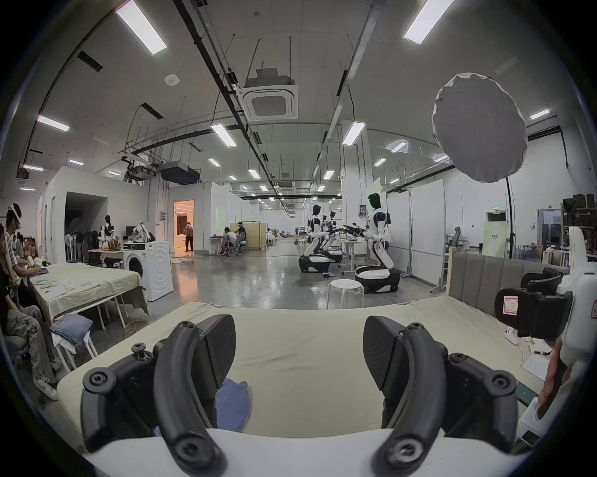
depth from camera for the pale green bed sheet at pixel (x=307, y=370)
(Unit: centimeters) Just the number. 52.4
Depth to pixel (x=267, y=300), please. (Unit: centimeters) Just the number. 245.2
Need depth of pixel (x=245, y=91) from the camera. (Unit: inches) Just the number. 84.8
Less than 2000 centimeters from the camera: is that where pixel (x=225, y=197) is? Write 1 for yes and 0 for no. 1
